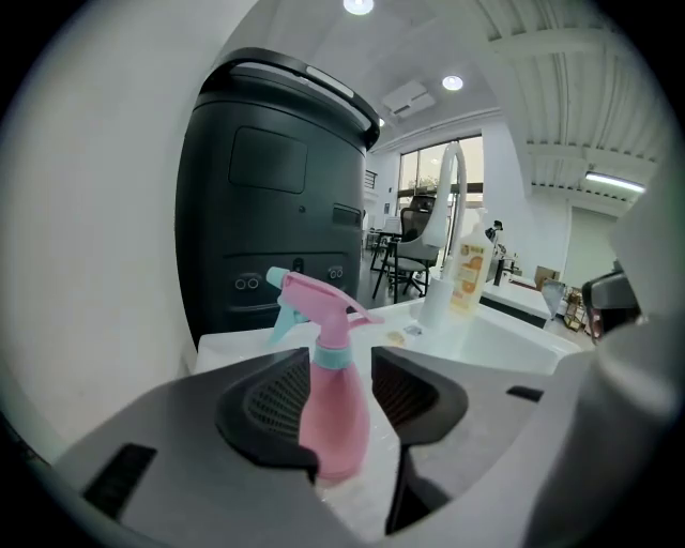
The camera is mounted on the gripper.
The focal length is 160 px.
measured depth of the black cabinet at pixel (x=272, y=203)	29.2 cm
d(the spot at (x=215, y=172), the black cabinet at pixel (x=272, y=203))	12.2 cm
distance camera to the spot at (x=215, y=172)	21.5 cm
more distant of the spot at (x=247, y=157) / the spot at (x=324, y=371)	the spot at (x=247, y=157)
how much farther the spot at (x=394, y=248) is than the spot at (x=272, y=179)	117.3 cm
farther one between the spot at (x=291, y=150) and the spot at (x=416, y=242)	the spot at (x=416, y=242)
estimated 3D distance, the spot at (x=394, y=248) to the spot at (x=291, y=150)	130.7 cm
